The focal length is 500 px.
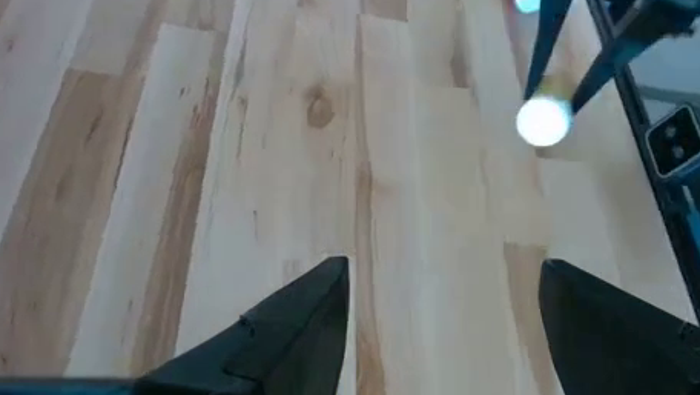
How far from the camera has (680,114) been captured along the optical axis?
0.330 metres

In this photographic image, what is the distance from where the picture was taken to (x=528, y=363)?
27.5cm

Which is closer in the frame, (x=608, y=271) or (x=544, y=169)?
(x=608, y=271)

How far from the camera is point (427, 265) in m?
0.295

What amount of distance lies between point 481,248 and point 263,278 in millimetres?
133

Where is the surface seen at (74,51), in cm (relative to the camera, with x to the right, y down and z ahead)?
(-17.0, -9.1, 33.0)

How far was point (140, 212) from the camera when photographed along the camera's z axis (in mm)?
283

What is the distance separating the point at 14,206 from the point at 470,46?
321mm

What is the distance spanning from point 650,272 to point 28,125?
0.395 metres

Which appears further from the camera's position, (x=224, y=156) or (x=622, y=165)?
(x=622, y=165)

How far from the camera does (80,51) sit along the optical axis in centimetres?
33.1

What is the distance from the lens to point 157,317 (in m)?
0.258

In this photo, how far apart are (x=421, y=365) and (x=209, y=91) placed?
0.214 m

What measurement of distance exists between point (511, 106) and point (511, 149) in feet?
0.137

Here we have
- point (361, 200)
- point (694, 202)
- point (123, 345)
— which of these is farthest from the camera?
point (694, 202)

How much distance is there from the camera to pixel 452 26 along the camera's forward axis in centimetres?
40.5

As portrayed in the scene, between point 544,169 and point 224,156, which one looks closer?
point 224,156

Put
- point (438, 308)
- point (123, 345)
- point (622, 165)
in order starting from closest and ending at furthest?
point (123, 345)
point (438, 308)
point (622, 165)

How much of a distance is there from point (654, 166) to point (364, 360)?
261 mm

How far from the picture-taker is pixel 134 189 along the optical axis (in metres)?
0.290

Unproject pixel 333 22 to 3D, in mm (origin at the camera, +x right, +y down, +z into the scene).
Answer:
(-11, -133, 382)

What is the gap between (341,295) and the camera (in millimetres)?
94

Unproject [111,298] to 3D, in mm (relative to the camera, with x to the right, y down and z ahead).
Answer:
(-116, 50, 259)
